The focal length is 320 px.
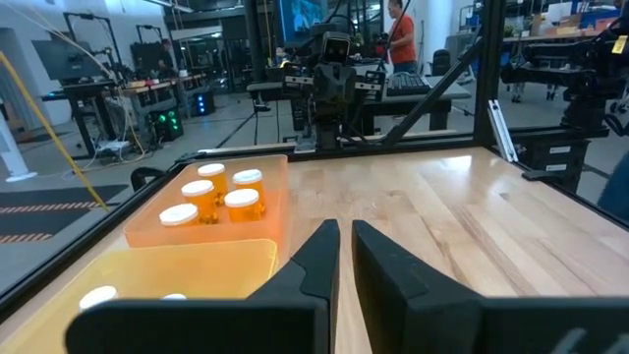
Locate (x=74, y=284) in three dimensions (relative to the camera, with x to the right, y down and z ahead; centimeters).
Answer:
(-22.2, 9.6, 28.8)

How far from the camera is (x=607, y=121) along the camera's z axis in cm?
75.5

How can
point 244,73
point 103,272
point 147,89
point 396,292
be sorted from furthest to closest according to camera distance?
point 244,73 > point 147,89 > point 103,272 > point 396,292

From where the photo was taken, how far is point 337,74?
0.538 meters

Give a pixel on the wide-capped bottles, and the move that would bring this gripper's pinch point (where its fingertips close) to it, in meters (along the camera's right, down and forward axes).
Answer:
(211, 198), offset (-0.169, 0.008, 0.371)

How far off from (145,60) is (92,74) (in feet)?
3.039

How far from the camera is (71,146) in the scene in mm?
4327

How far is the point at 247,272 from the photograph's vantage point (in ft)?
1.107

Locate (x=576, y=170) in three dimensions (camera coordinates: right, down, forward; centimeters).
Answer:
(61.1, -2.2, 74.2)

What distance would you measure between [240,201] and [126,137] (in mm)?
4321

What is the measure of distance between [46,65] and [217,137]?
6.475 ft

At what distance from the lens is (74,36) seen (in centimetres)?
369.0

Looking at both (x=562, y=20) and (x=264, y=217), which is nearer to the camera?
(x=264, y=217)

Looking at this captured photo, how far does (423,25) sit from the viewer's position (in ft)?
13.556

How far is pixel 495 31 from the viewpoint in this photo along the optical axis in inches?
25.20

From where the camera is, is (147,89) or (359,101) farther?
(147,89)

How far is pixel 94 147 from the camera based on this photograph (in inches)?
152.86

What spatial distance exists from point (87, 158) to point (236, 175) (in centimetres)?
430.2
